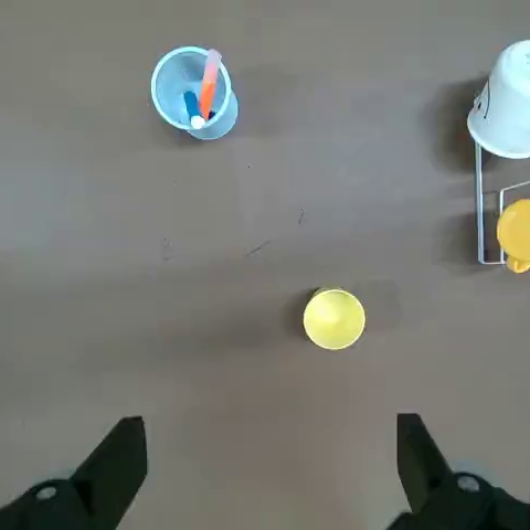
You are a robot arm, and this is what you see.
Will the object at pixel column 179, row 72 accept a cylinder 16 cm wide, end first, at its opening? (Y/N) N
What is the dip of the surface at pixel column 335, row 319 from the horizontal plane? roughly 14 degrees
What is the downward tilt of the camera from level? roughly 80 degrees
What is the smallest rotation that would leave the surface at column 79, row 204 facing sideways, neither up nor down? roughly 90 degrees
